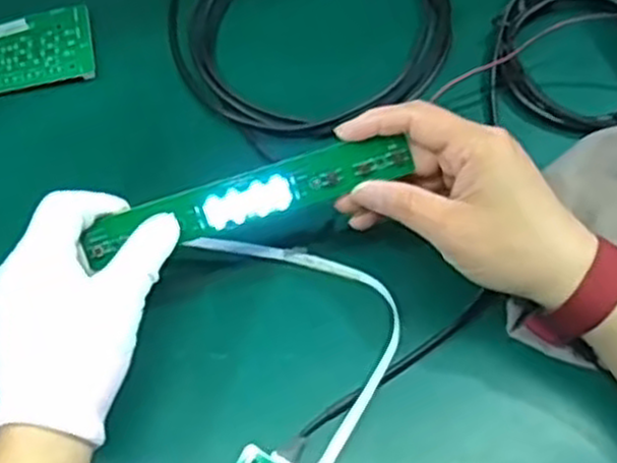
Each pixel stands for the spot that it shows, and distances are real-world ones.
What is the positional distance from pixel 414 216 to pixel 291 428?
0.13m

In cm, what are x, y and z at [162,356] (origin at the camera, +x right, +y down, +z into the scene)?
(-8.3, 7.0, 44.6)

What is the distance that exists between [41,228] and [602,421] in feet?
1.00

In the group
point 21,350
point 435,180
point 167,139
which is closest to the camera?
point 21,350

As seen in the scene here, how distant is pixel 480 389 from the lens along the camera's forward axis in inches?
17.43

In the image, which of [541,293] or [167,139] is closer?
[541,293]

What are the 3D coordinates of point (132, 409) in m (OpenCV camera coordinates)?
(-0.098, 0.099, 0.443)

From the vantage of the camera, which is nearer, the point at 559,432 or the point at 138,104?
the point at 559,432

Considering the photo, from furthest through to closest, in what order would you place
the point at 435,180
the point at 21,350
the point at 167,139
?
1. the point at 167,139
2. the point at 435,180
3. the point at 21,350

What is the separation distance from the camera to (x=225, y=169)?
49.9 centimetres

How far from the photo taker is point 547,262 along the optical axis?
0.39 m

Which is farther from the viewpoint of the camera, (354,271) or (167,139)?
(167,139)

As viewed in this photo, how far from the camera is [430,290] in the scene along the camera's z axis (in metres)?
0.45

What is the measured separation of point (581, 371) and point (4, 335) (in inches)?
11.76

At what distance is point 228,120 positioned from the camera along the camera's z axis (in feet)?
1.68

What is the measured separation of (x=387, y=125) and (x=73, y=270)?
0.17 m

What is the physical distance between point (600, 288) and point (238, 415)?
198 millimetres

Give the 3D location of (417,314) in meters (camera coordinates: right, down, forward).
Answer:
(0.060, 0.046, 0.449)

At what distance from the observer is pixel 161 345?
44.7 centimetres

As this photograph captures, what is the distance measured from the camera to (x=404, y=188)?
0.41m

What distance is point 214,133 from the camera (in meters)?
0.51

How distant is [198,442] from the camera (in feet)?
1.44
